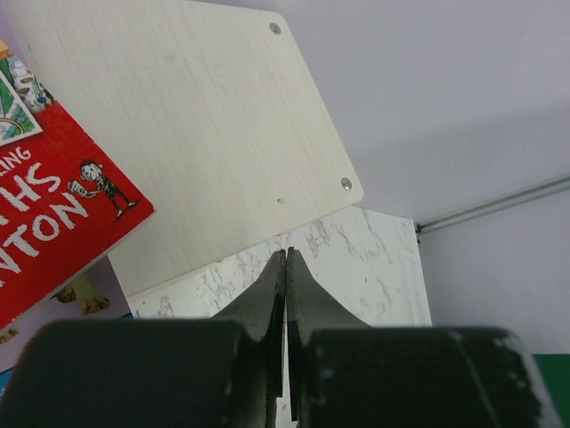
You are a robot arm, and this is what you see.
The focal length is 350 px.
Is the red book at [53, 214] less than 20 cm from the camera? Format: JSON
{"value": true}

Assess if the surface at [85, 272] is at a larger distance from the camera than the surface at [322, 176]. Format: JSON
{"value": false}

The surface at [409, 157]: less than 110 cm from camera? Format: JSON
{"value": true}

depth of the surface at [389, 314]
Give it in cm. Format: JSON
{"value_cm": 80.6}

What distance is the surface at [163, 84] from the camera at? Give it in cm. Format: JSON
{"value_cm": 23.5}

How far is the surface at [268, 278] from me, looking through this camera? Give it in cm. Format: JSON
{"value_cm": 10.9}

